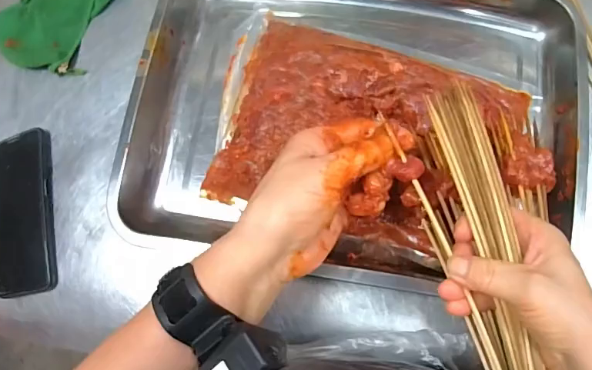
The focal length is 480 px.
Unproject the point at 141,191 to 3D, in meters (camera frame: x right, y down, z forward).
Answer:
(-0.134, 0.003, 0.396)

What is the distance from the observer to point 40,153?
445 mm

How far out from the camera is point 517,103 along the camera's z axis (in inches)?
15.12

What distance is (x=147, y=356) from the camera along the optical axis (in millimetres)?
272

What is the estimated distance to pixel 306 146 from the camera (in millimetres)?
293

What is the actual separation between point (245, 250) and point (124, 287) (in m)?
0.213

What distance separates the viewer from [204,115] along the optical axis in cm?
44.0

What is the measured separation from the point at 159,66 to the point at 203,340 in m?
0.256

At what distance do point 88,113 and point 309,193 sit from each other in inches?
12.07

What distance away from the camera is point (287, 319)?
38.5 cm

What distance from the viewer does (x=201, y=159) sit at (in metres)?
0.434

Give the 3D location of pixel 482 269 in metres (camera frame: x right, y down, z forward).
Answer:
(0.109, 0.047, 0.259)

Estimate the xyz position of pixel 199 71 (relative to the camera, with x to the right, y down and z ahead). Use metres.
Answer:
(-0.092, -0.110, 0.443)

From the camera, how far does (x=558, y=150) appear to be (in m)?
0.360

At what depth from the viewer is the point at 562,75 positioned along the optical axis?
0.377 m

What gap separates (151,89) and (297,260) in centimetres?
22.4
